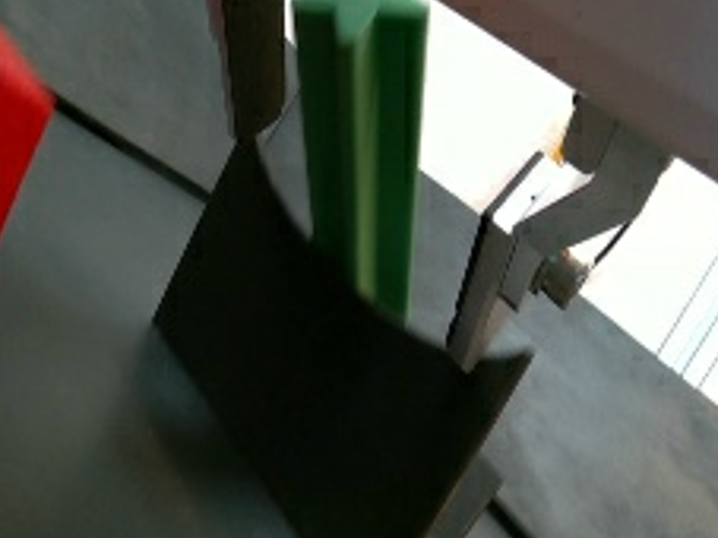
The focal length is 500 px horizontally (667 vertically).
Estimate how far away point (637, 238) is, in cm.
51.9
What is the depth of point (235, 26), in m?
0.140
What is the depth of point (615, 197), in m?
0.084
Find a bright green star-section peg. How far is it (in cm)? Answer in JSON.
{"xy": [362, 36], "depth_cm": 11.5}
